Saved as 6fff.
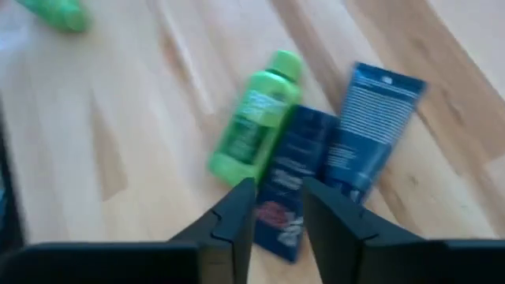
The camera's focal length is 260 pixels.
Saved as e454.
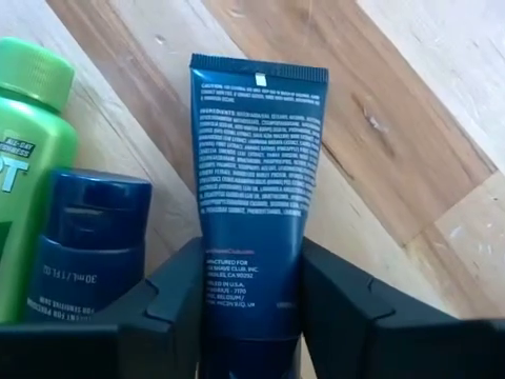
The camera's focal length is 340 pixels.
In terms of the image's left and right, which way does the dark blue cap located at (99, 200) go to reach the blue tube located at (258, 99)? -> Right
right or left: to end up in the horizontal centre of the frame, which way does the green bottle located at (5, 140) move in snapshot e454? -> Right
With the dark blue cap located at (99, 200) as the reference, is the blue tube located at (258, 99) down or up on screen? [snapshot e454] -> Up
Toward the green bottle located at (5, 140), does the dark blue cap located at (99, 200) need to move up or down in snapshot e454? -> Up
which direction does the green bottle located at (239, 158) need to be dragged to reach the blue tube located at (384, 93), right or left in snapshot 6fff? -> Right
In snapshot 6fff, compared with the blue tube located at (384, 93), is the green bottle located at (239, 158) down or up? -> Down
